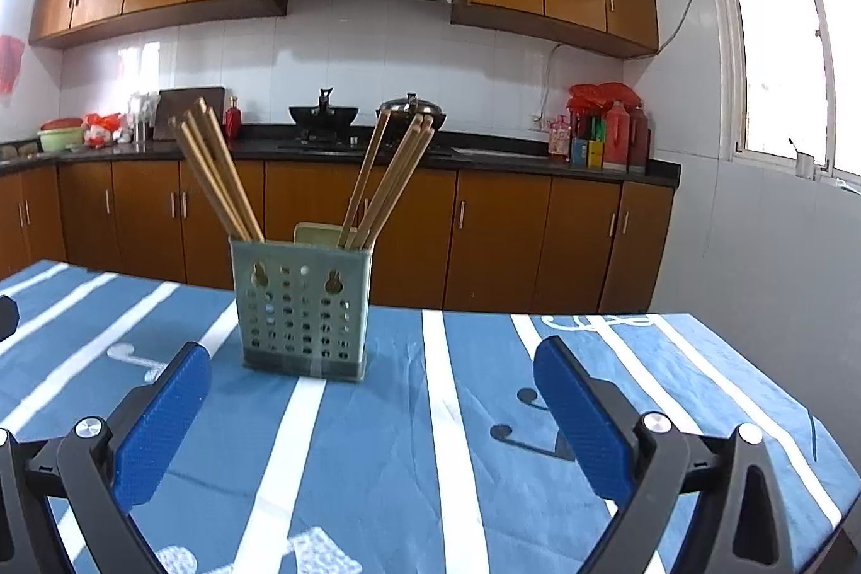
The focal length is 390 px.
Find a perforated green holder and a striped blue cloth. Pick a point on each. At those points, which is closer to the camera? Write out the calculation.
Perforated green holder: at (302, 295), depth ≈ 35.2 cm
Striped blue cloth: at (309, 508), depth ≈ 21.9 cm
Compare the depths: 21.9 < 35.2
Answer: striped blue cloth
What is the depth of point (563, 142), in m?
1.90
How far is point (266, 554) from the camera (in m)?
0.17
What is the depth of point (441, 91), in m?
1.94
